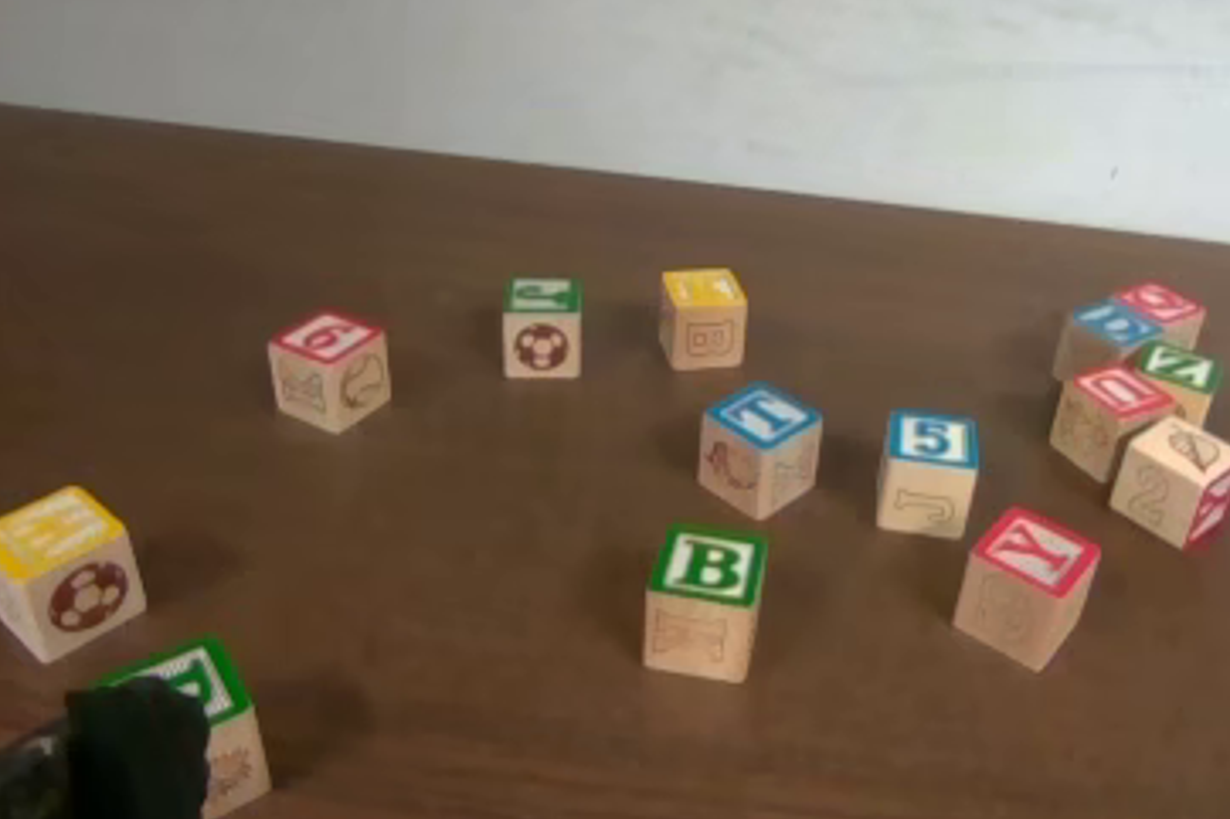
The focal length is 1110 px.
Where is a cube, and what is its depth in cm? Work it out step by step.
Location: (56, 559)
Endpoints: (28, 507), (93, 637)
Apparent size = √((93 − 28)² + (637 − 507)²) = 145 px
True size ≈ 4.1 cm
Depth = focal length × true size / apparent size = 1110 × 4.1 / 145 = 31.4 cm
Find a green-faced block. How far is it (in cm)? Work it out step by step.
Location: (715, 559)
Endpoints: (661, 555), (762, 573)
Apparent size = √((762 − 661)² + (573 − 555)²) = 103 px
True size ≈ 2.9 cm
Depth = focal length × true size / apparent size = 1110 × 2.9 / 103 = 31.3 cm
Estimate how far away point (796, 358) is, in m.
0.47
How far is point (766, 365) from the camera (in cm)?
47.0
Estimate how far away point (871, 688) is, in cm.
32.2
